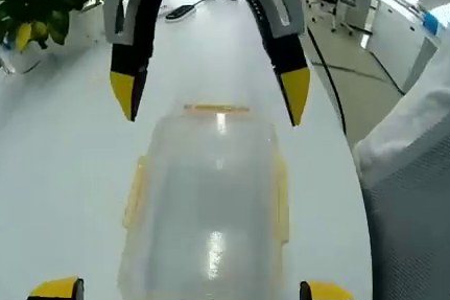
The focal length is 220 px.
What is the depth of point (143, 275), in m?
0.204
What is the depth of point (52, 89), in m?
0.401
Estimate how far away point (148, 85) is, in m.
0.342
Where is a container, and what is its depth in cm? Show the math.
Pixel: (205, 220)
Edges: (126, 207), (288, 222)
Apparent span = √((288 - 126)² + (222 - 207)²) = 163 px
Actual span ≈ 17.6 cm
Distance from the camera = focal length · actual span / apparent span = 220 · 17.6 / 163 = 23.8 cm
